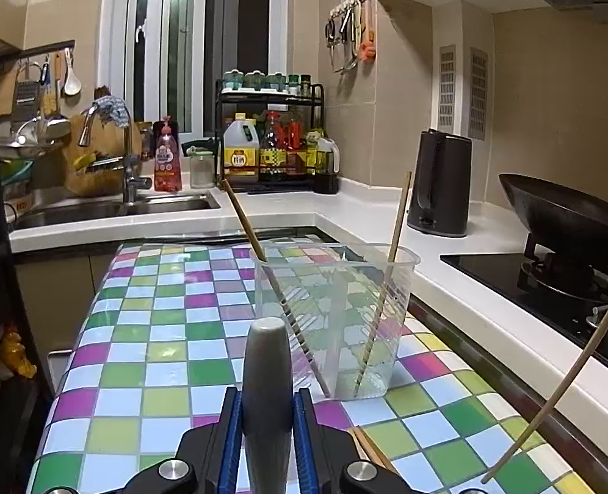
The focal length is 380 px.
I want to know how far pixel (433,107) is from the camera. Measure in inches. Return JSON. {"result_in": 45.1}
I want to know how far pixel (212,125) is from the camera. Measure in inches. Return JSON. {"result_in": 58.2}
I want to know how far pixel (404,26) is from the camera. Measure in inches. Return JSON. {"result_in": 40.9}
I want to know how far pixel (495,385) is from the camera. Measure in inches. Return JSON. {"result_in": 16.7}
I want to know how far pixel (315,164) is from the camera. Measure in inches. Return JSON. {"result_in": 52.9}
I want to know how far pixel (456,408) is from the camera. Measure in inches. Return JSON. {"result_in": 14.0}
